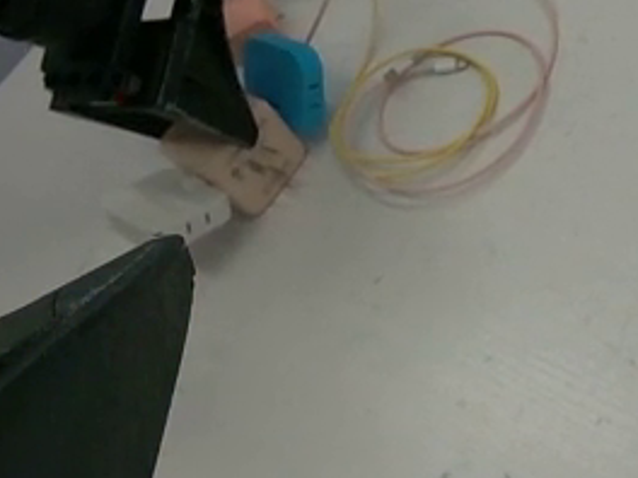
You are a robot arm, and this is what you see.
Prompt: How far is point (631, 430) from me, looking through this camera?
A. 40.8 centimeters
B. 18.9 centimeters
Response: A

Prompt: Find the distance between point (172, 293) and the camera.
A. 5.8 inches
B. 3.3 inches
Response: A

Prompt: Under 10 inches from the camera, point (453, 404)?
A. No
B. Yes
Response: A

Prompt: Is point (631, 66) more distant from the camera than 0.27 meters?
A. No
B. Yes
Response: B

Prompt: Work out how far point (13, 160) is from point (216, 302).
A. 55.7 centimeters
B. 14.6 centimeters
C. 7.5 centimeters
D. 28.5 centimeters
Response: D

